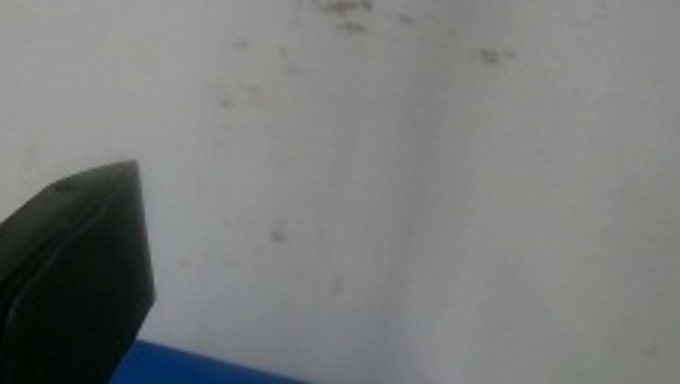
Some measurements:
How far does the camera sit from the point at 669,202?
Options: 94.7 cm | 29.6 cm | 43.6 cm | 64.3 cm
29.6 cm

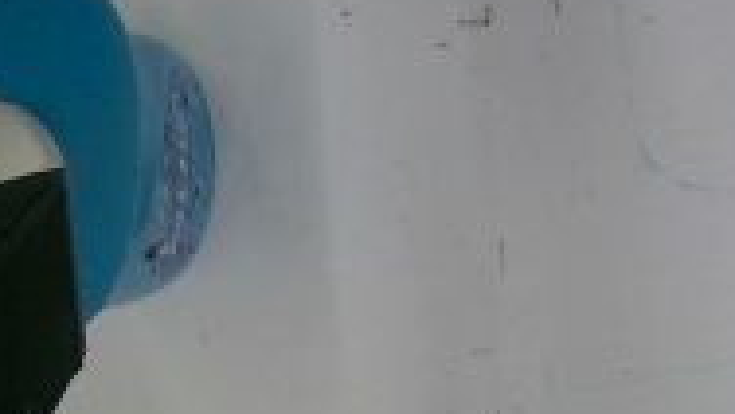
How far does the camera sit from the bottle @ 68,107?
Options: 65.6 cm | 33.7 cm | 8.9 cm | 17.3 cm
17.3 cm

